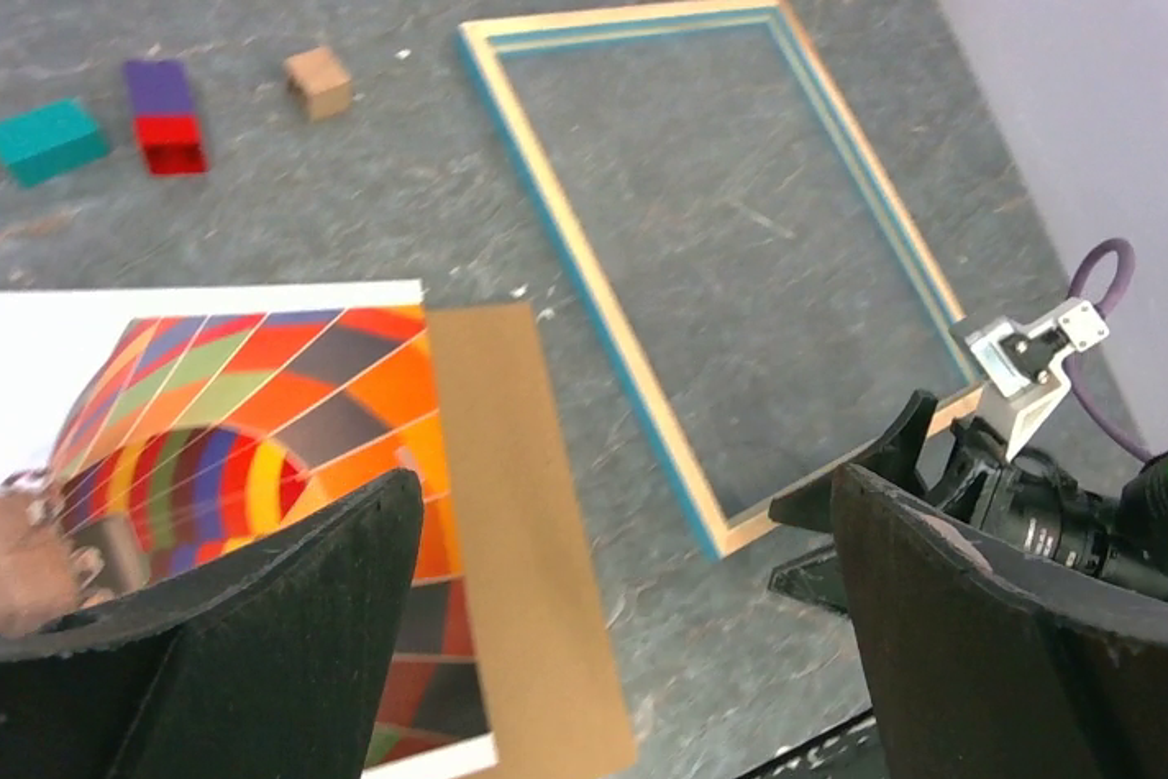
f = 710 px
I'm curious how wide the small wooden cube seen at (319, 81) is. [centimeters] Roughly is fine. roughly 4 centimeters
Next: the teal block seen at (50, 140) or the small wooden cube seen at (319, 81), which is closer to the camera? the teal block
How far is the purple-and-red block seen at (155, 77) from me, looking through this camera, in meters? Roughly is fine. roughly 0.42 meters
